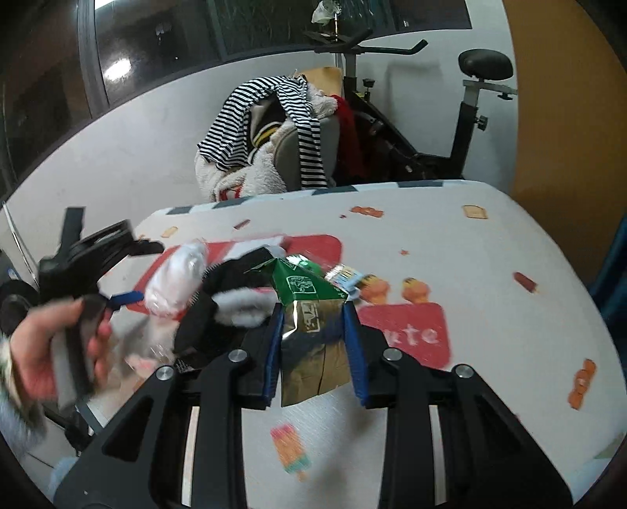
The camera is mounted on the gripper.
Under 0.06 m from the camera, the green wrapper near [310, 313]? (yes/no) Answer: No.
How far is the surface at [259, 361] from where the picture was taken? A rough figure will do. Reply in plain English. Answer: Seen from the camera, the surface at [259, 361] lies at a depth of 0.08 m.
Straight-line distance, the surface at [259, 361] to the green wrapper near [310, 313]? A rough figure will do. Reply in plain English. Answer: Measured point to point, the surface at [259, 361] and the green wrapper near [310, 313] are 0.04 m apart.
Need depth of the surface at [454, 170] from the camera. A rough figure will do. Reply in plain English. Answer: The distance from the camera to the surface at [454, 170] is 0.75 m.
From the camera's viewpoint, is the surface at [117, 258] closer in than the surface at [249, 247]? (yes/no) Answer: Yes.
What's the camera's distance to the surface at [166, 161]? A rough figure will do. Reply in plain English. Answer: The camera is separated from the surface at [166, 161] by 0.93 m.
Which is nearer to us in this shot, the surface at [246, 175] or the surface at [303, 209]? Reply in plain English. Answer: Of the two, the surface at [246, 175] and the surface at [303, 209], the one nearest the camera is the surface at [303, 209].
